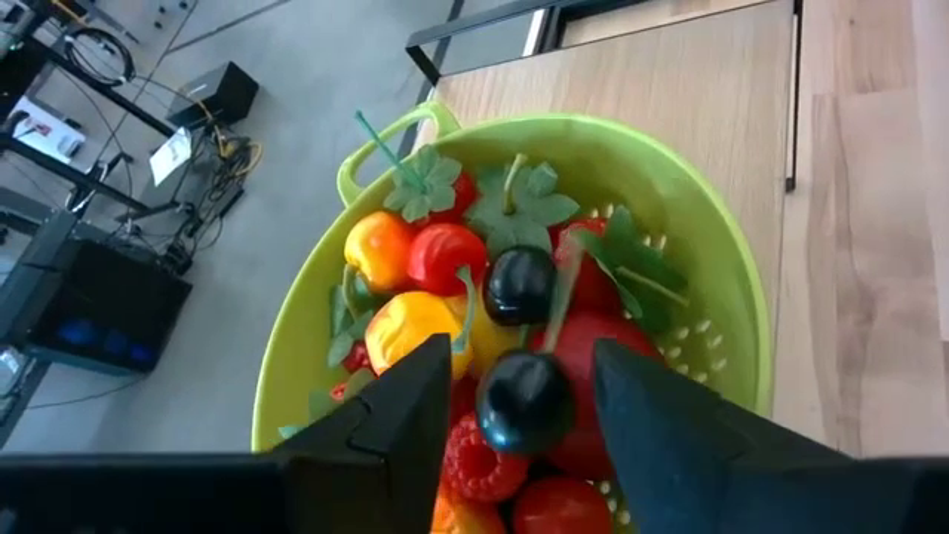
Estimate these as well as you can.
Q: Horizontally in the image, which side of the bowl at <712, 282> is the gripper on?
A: left
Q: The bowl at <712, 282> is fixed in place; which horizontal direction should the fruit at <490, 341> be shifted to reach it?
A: right
